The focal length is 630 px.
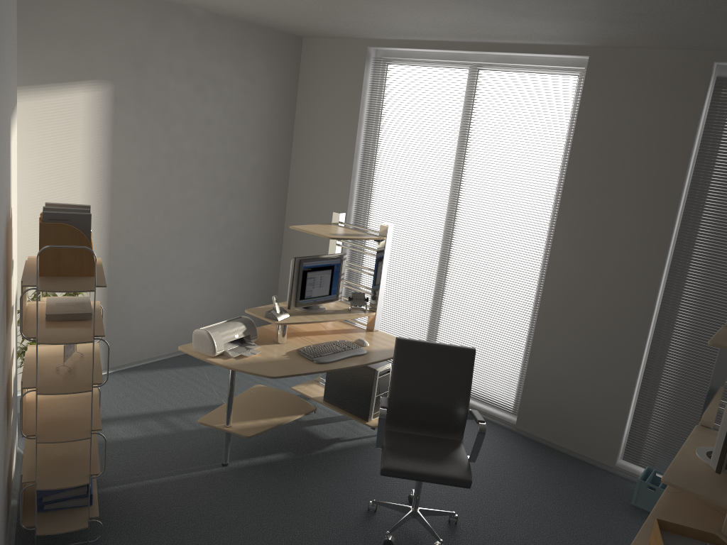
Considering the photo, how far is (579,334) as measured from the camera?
4.72 metres

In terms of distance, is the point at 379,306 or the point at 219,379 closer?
the point at 379,306

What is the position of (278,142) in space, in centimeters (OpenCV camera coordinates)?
(-83, -127, 614)

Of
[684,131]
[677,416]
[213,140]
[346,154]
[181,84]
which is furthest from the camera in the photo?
[346,154]

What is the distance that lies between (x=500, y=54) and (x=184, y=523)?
4.03 m

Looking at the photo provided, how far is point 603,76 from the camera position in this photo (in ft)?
14.5

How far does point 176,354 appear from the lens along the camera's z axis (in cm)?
574

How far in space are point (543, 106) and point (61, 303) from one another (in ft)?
12.1

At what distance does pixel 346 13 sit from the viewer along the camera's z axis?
440cm

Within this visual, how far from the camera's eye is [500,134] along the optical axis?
513 centimetres

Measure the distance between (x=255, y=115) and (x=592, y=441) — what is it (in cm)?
401

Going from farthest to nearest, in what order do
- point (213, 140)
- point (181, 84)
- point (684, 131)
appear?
point (213, 140) > point (181, 84) > point (684, 131)

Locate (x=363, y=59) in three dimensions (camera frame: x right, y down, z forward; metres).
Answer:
(0.00, -1.92, 5.66)

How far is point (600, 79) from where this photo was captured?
4.43m

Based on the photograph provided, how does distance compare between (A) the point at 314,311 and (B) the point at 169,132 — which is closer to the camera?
(A) the point at 314,311

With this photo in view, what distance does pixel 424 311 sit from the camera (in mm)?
5627

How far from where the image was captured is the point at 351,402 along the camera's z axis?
473cm

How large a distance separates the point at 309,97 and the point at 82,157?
2293 millimetres

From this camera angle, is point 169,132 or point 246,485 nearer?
point 246,485

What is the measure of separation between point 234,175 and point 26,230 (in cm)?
191

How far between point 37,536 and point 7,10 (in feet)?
8.38

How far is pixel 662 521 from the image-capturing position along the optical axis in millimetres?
2593

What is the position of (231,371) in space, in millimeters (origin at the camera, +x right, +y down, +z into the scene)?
(-824, 619, 3937)
